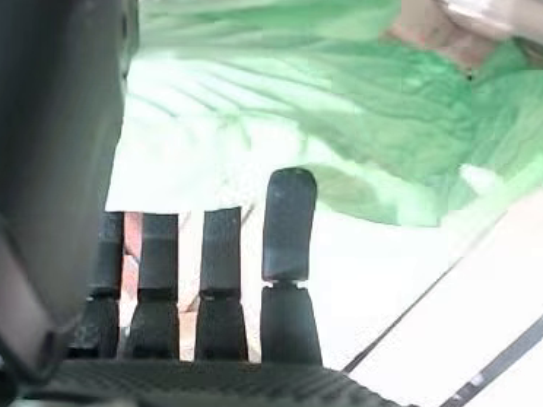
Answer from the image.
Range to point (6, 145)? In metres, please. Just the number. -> 0.052
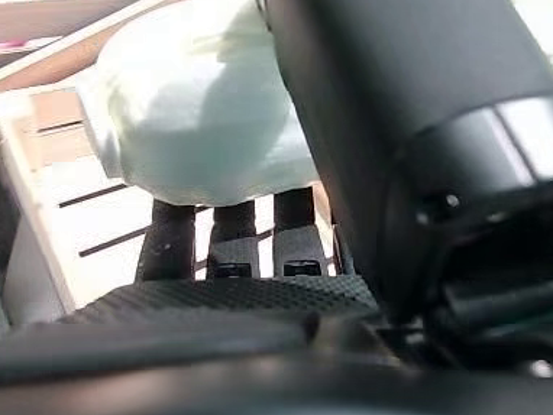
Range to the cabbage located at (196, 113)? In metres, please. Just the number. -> 0.114
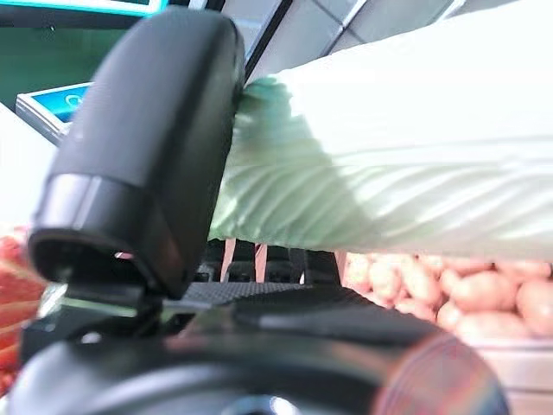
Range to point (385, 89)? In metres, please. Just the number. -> 0.081
